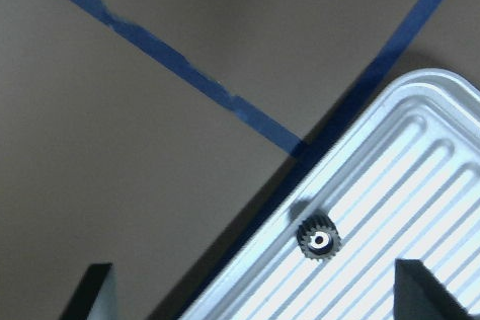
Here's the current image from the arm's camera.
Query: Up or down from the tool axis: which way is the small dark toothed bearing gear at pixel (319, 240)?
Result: Down
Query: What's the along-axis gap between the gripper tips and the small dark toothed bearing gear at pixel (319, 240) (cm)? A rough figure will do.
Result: 8 centimetres
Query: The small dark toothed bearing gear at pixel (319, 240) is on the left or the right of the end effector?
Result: Right
